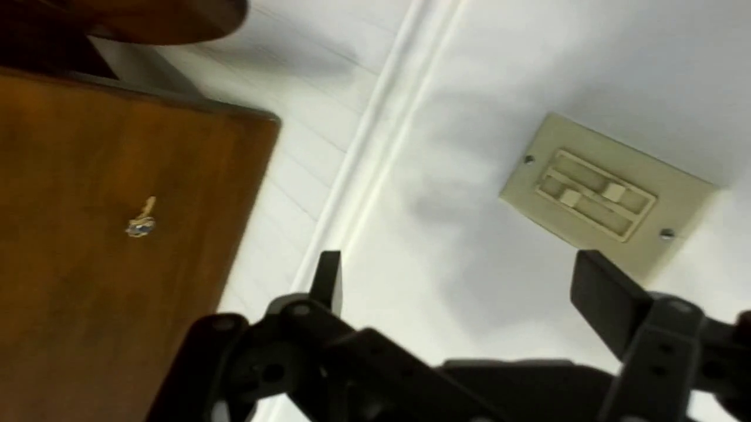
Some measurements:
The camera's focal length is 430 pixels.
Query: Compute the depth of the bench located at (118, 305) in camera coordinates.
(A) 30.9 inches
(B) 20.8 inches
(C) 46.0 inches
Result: (B) 20.8 inches
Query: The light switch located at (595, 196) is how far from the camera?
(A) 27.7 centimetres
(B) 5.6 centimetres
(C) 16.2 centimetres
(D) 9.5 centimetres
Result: (A) 27.7 centimetres
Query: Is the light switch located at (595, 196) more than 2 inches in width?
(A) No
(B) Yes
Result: (B) Yes
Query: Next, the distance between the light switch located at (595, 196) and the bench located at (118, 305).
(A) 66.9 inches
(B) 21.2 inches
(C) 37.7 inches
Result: (B) 21.2 inches
